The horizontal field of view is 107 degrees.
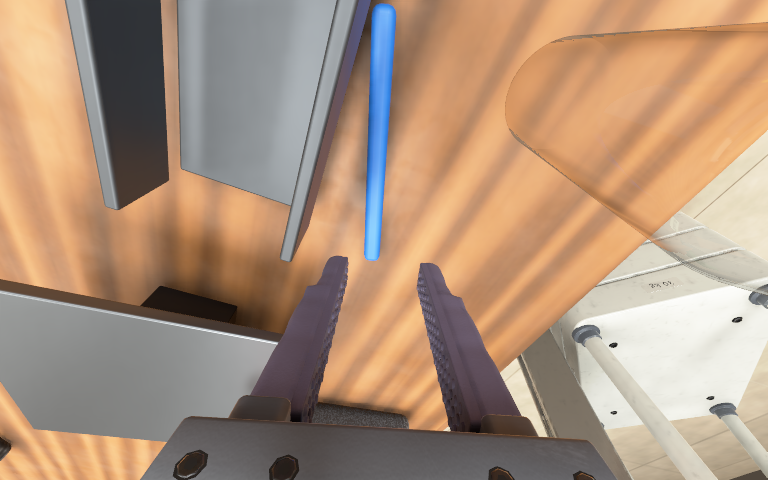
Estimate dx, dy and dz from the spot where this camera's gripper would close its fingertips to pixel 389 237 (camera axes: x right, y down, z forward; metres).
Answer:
(0.005, -0.021, 0.088)

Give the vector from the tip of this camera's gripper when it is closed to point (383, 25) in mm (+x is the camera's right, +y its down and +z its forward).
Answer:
(0, -139, -8)

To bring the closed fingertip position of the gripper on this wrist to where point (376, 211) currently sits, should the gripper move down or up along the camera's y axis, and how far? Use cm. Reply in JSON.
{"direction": "up", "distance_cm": 4.2}

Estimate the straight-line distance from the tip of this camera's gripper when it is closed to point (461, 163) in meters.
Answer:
0.109

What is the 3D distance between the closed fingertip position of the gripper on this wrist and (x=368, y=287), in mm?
128

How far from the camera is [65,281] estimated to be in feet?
0.981

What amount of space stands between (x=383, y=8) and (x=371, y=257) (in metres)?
0.171

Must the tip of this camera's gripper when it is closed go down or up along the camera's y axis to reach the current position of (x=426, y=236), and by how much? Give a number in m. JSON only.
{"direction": "up", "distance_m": 0.022}

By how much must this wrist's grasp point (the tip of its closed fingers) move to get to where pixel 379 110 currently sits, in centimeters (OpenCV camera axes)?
(-0.2, -10.3, 1.7)

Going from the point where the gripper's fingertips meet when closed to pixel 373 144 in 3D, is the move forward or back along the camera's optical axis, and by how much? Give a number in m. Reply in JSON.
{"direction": "forward", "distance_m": 0.029}

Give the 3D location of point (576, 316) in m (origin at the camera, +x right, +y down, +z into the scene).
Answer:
(0.397, 0.158, 0.588)

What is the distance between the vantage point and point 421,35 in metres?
0.173

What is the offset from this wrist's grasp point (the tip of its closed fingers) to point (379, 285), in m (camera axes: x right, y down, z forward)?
(-0.004, 0.027, 0.121)

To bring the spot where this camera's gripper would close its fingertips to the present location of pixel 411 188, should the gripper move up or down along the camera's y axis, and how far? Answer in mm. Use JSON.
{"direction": "up", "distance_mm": 60}

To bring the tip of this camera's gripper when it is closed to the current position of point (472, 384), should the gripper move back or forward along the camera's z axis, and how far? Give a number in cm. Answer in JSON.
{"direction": "back", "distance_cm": 8.6}

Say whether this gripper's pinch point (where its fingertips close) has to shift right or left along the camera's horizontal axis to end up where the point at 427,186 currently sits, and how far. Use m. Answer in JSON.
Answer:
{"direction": "right", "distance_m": 0.035}

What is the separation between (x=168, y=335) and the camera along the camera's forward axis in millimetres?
210

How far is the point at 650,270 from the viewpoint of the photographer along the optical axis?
0.596m
